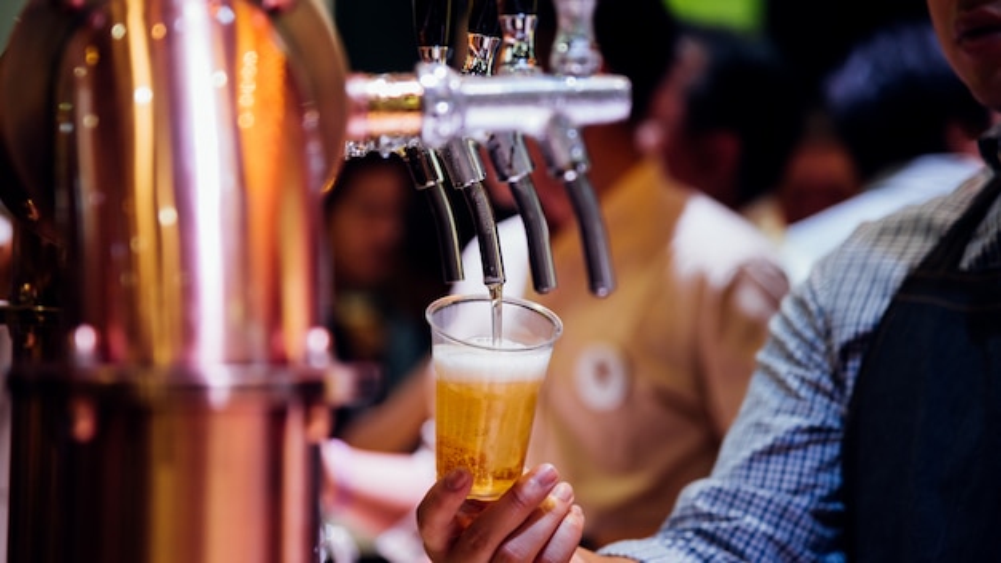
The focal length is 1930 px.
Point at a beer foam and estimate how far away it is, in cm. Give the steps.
Location: (490, 362)
Edge pixels: (435, 362), (547, 363)
Span in pixels = √((547 - 435)² + (363 - 362)²) = 112 px
Real span ≈ 8.7 cm
Depth = focal length · real span / span in pixels = 1930 · 8.7 / 112 = 149.9 cm
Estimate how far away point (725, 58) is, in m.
3.456
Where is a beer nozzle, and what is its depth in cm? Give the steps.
Location: (581, 199)
Edge pixels: (557, 114), (610, 293)
Span in pixels = √((610 - 557)² + (293 - 114)²) = 187 px
Real span ≈ 13.0 cm
Depth = focal length · real span / span in pixels = 1930 · 13.0 / 187 = 134.2 cm
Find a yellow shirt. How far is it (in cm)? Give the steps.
Location: (651, 352)
Edge pixels: (597, 541), (696, 192)
Span in pixels = √((696 - 597)² + (541 - 192)²) = 363 px
Real span ≈ 49.6 cm
Depth = focal length · real span / span in pixels = 1930 · 49.6 / 363 = 263.7 cm
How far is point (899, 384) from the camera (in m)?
1.816
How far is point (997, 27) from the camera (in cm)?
175.5
